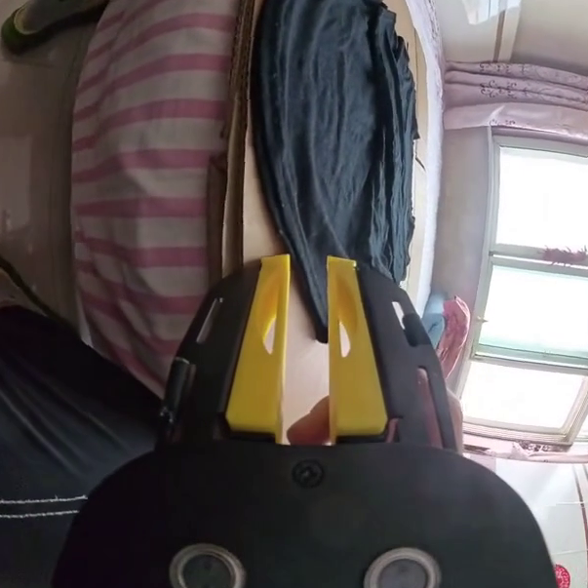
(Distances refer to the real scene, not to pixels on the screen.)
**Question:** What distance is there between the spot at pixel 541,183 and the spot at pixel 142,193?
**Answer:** approximately 3632 mm

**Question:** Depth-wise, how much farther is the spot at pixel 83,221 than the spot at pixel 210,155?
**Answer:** approximately 102 mm

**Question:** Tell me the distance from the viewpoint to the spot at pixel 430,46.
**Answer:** approximately 1130 mm

